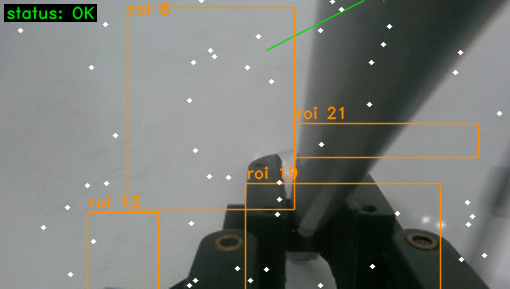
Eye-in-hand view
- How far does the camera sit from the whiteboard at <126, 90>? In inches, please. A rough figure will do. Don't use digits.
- Eight inches.
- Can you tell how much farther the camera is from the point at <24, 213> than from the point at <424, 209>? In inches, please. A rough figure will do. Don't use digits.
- Four inches.
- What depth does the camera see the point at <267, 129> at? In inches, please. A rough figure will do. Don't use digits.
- Six inches.
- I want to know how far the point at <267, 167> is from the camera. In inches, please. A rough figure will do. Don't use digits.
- Four inches.
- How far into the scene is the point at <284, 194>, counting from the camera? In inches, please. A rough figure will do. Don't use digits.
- Three inches.
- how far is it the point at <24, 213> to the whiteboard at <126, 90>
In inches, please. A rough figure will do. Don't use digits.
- Three inches.
